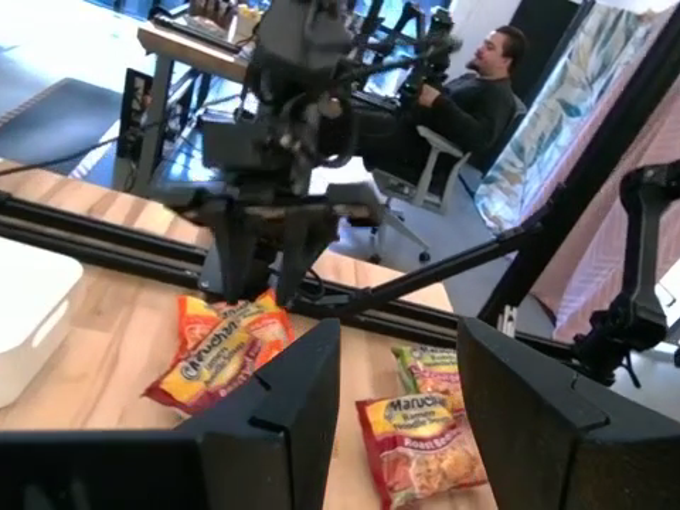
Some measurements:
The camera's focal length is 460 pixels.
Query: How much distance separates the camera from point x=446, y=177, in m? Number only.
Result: 2.946
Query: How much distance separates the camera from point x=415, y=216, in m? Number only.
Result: 3.324
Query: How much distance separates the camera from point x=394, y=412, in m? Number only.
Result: 0.503
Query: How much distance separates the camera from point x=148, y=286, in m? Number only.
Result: 0.598
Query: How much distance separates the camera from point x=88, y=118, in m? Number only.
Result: 2.790
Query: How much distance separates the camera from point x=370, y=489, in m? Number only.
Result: 0.470
